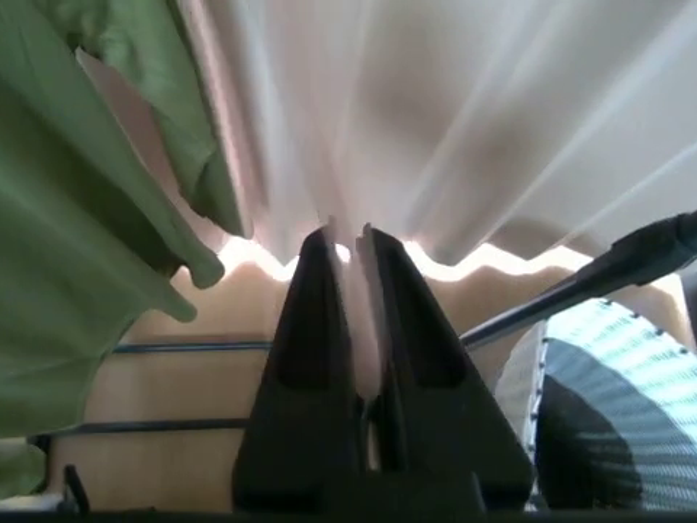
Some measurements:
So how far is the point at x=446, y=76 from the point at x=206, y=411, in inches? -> 29.7 inches.
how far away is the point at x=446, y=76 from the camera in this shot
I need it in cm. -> 63.7 centimeters.
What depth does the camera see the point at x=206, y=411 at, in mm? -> 940 millimeters.
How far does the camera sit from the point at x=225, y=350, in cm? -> 97.3 centimeters.
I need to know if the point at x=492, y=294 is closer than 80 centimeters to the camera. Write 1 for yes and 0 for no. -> 0
